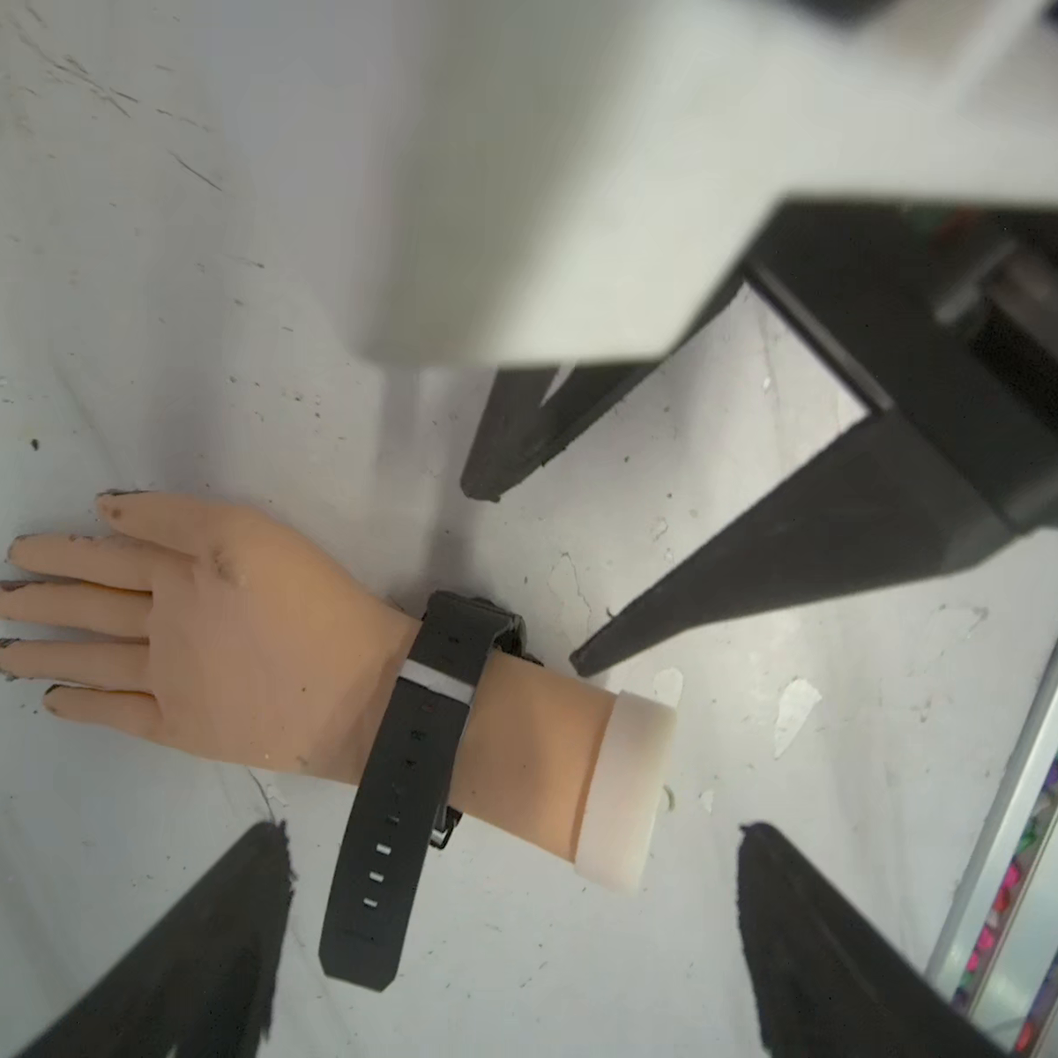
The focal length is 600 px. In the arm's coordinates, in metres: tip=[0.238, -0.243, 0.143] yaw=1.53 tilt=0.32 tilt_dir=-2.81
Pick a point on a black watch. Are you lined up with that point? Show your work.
Black watch: at (406, 817)
Spot straight below the gripper: (560, 604)
Error right in the image ≈ -0.036 m
Error up in the image ≈ -0.029 m
Image right, in the arm's axes = (cos(yaw), sin(yaw)) = (cos(1.53), sin(1.53)) = (0.041, 0.999)
Image up, in the arm's axes = (-sin(yaw), cos(yaw)) = (-0.999, 0.041)
Move = error right × image right + error up × image up = -0.036 × (0.041, 0.999) + (-0.029) × (-0.999, 0.041) = (0.027, -0.037) m
Goal = tip + move = (0.238, -0.243) + (0.027, -0.037) = (0.265, -0.280) m
Distance to move = √(0.027² + (-0.037)²) = 0.046 m
Lined up (within 0.02 m)? 0.046 ≥ 0.02, so no
